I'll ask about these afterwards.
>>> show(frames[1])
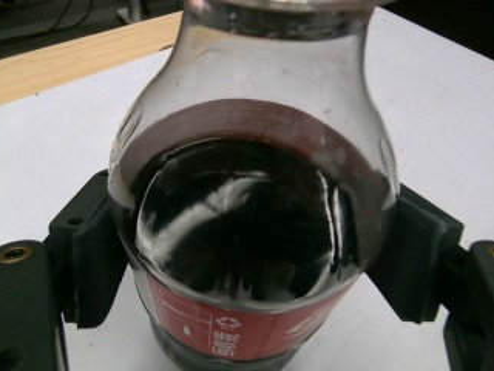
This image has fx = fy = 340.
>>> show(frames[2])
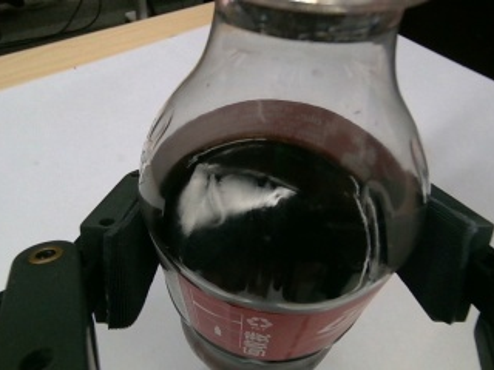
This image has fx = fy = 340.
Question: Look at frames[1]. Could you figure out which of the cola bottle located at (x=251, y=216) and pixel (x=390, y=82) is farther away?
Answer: Pixel (x=390, y=82) is further.

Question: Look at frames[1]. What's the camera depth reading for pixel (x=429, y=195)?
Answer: Approximately 0.232m.

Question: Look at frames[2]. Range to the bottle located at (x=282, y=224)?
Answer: Around 0.064m.

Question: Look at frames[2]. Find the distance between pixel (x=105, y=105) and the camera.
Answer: About 0.313m from the camera.

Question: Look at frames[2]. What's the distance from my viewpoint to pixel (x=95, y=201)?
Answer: It's roughly 0.244m from the lens.

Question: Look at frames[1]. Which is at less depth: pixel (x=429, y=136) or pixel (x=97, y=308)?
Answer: Pixel (x=97, y=308), I think.

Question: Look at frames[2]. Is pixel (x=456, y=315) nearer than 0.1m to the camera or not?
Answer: yes

